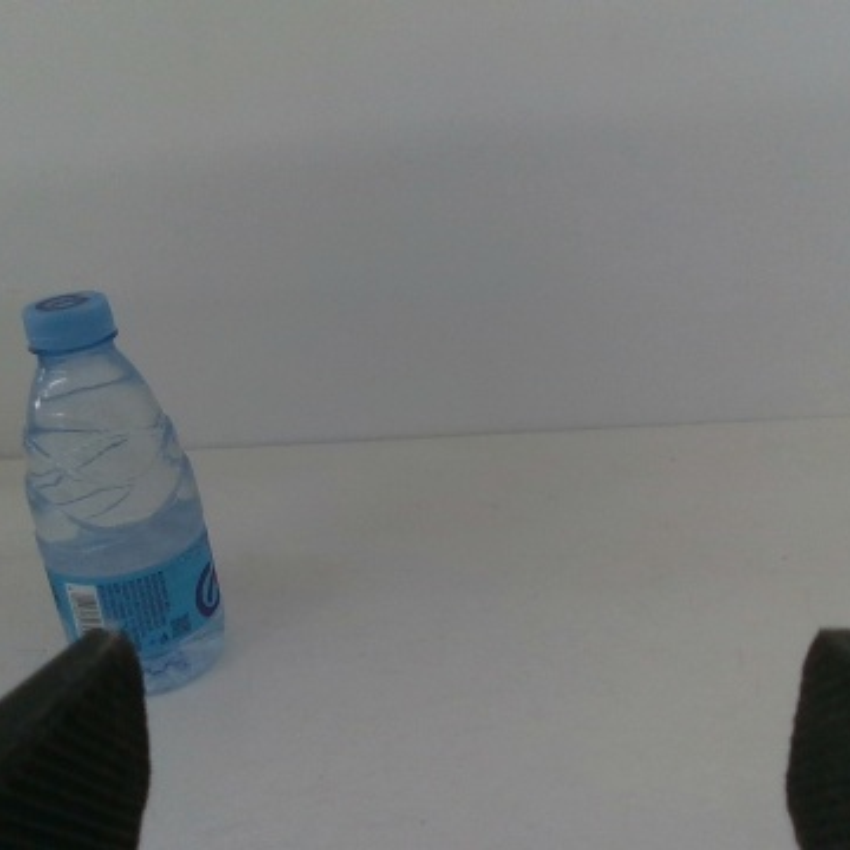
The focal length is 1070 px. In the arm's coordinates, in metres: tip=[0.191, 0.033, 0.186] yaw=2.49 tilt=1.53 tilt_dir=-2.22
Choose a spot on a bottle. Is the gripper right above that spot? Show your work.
Bottle: at (112, 487)
Going straight down, the gripper lands: below the picture
Offset right in the picture ≈ -0.127 m
Offset up in the picture ≈ 0.268 m
Picture right, in the arm's axes = (cos(yaw), sin(yaw)) = (cos(2.49), sin(2.49)) = (-0.795, 0.606)
Picture up, in the arm's axes = (-sin(yaw), cos(yaw)) = (-0.606, -0.795)
Move = offset right × picture right + offset up × picture up = -0.127 × (-0.795, 0.606) + 0.268 × (-0.606, -0.795) = (-0.061, -0.290) m
Target = tip + move = (0.191, 0.033) + (-0.061, -0.290) = (0.130, -0.257) m
Distance to move = √((-0.061)² + (-0.290)²) = 0.296 m
Lined up (within 0.02 m)? 0.296 ≥ 0.02, so no
